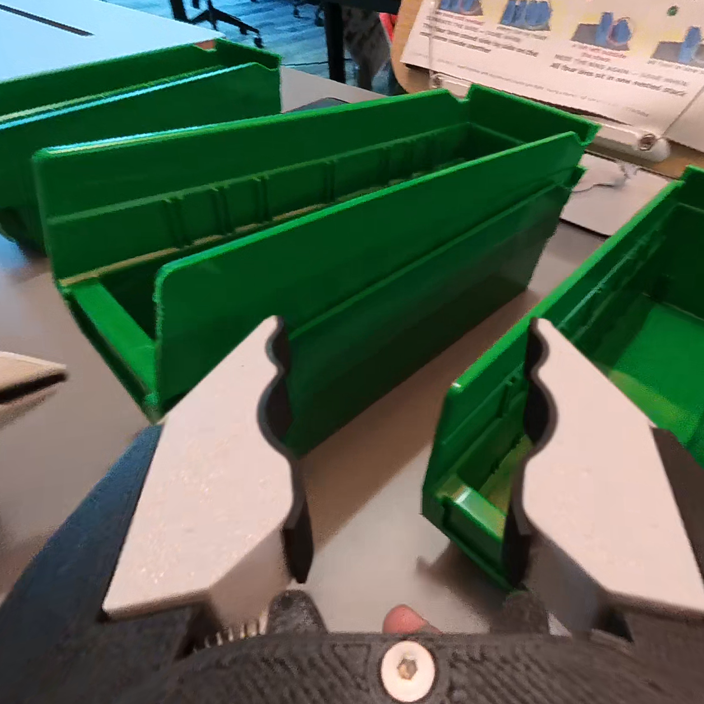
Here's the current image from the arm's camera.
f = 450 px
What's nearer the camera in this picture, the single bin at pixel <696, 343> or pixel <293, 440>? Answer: Pixel <293, 440>
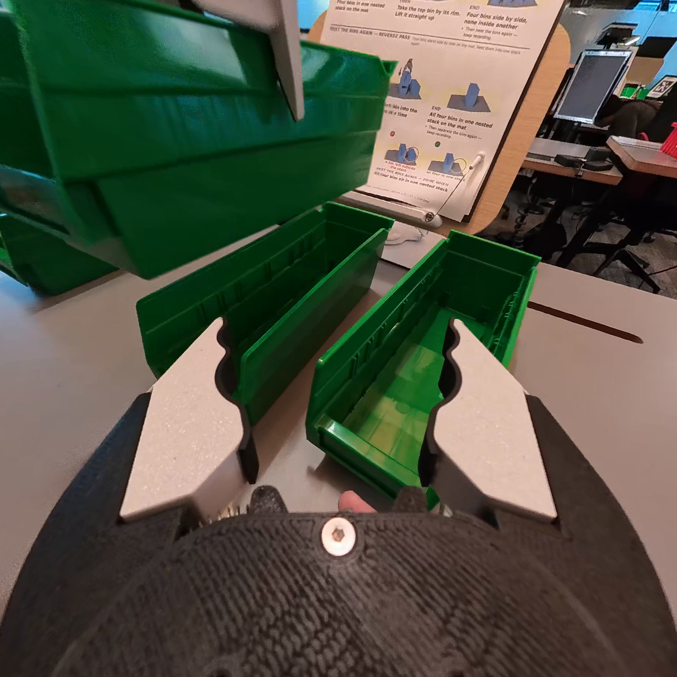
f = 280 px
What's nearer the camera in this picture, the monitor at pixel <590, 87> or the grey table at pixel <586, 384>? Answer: The grey table
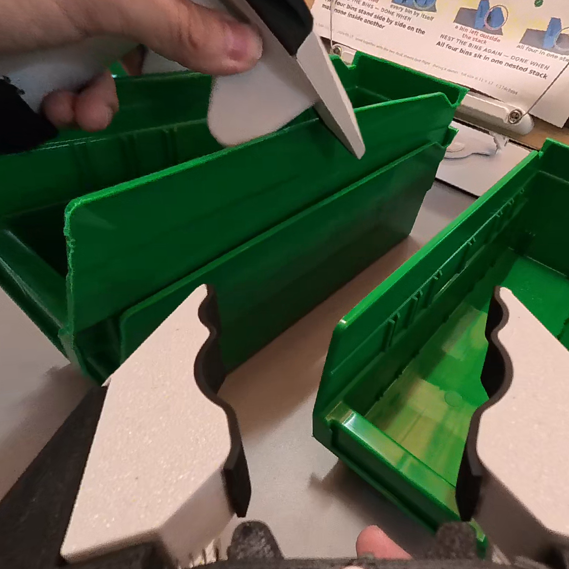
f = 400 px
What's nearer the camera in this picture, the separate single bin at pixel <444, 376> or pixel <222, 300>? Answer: Pixel <222, 300>
